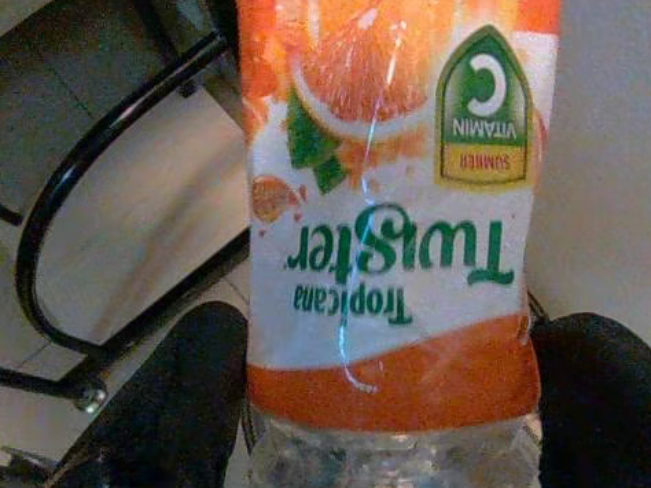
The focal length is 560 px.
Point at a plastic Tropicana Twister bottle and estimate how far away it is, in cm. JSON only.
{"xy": [398, 80], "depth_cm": 6.7}
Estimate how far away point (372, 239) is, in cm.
6.9
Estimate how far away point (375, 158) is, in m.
0.068
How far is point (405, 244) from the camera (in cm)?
6.9
